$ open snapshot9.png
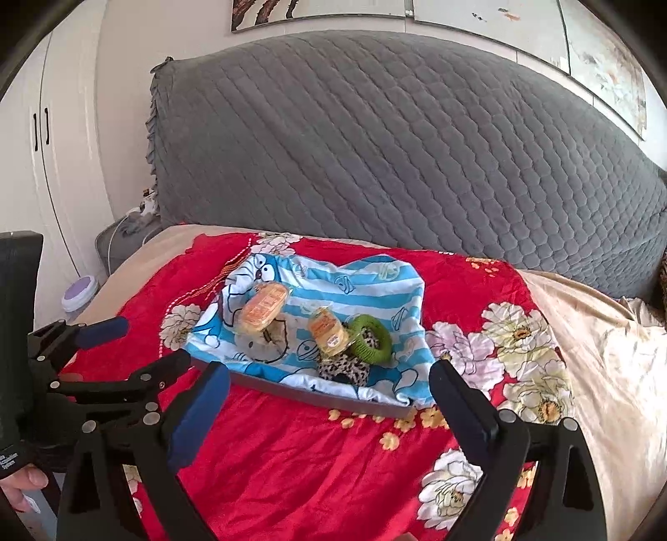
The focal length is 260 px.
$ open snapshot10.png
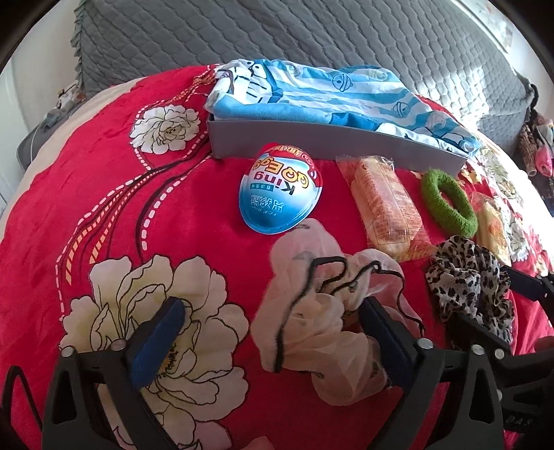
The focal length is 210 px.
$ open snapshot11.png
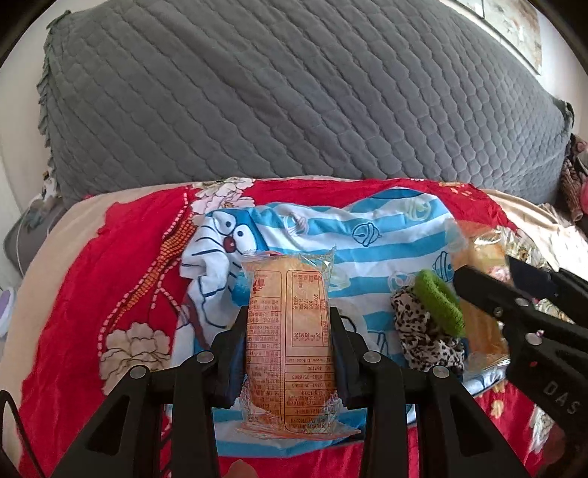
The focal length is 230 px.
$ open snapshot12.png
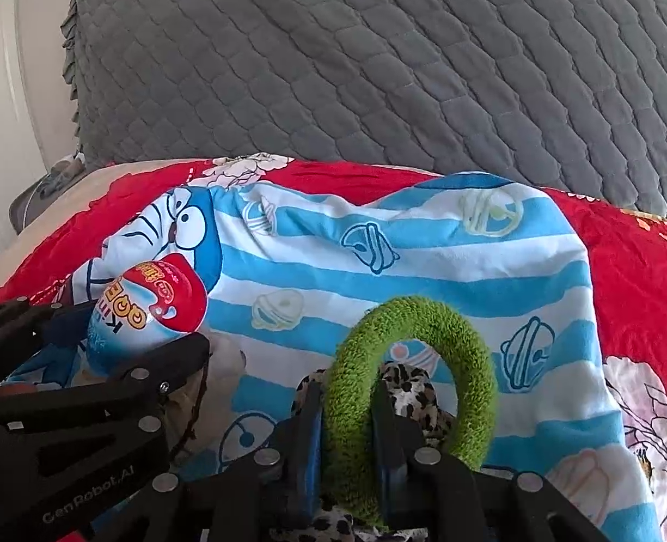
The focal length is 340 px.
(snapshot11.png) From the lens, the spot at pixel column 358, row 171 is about 48.2 centimetres away.
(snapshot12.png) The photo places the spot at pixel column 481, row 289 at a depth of 17.6 centimetres.
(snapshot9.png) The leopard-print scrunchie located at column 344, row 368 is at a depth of 28.9 centimetres.
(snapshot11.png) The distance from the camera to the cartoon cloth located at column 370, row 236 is 26.4 centimetres.
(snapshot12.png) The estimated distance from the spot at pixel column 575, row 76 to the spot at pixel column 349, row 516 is 47.7 centimetres.
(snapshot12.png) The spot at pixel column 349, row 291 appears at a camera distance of 20.6 centimetres.
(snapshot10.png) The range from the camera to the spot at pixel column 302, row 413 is 7.8 centimetres.
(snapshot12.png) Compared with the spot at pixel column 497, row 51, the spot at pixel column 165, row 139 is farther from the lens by 19.1 centimetres.
